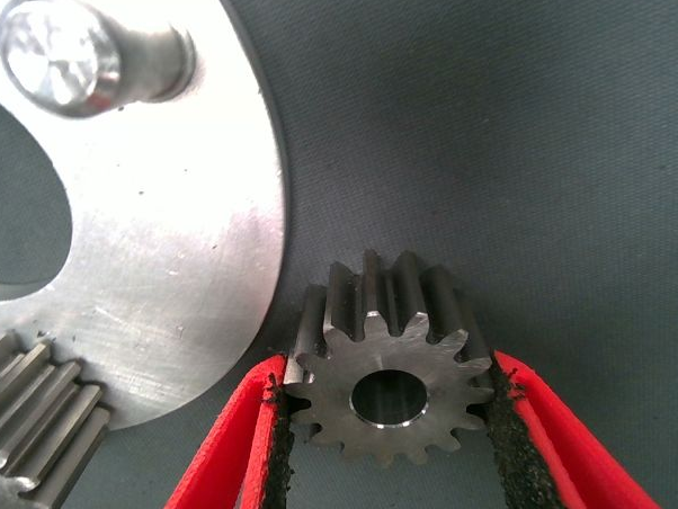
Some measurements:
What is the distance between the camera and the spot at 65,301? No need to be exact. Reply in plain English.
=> Roughly 99 mm from the viewpoint.
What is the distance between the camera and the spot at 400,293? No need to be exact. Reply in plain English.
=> Roughly 85 mm from the viewpoint.
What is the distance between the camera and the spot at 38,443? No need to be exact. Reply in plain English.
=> Roughly 92 mm from the viewpoint.
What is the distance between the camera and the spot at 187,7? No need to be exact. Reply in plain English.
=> Roughly 72 mm from the viewpoint.
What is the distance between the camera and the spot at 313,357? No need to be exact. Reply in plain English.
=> Roughly 80 mm from the viewpoint.
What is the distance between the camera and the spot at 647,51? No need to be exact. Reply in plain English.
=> Roughly 78 mm from the viewpoint.
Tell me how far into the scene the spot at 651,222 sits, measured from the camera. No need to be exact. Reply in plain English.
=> Maybe 93 mm.
